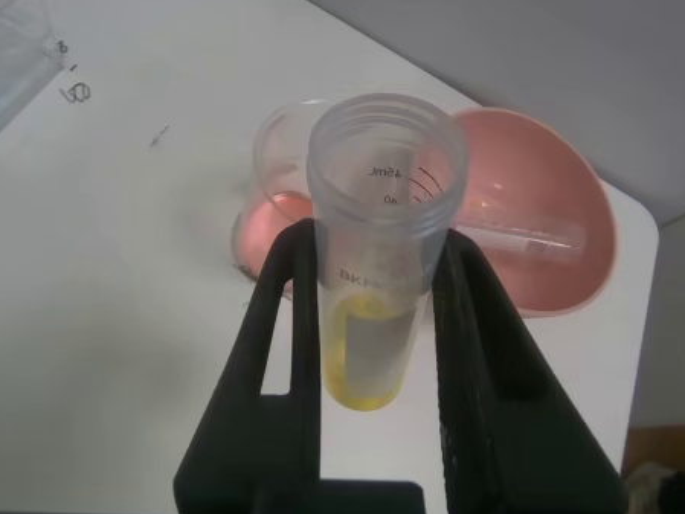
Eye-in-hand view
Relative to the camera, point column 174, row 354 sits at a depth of 296mm.
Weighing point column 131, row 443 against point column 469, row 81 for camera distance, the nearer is point column 131, row 443.
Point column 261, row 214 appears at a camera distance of 343mm.
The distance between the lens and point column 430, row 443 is 323mm.
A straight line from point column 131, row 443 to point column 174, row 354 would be 54mm long.
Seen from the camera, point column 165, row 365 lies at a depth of 292mm.
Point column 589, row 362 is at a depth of 384mm.
